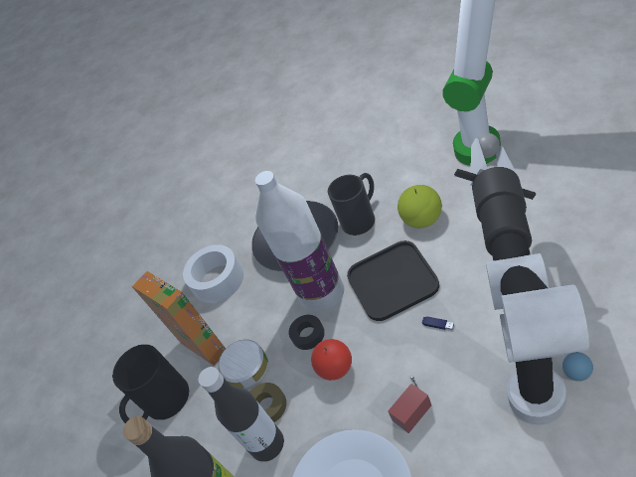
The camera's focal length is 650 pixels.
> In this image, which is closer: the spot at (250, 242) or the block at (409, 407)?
block at (409, 407)
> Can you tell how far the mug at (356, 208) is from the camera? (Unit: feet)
4.0
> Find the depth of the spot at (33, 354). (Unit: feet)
4.4
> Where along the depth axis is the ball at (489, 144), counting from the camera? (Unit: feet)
3.4
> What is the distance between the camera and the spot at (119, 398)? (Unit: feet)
3.9
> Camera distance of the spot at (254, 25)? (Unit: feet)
6.3
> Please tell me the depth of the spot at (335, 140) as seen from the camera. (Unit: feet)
4.9
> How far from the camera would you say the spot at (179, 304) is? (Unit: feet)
3.5
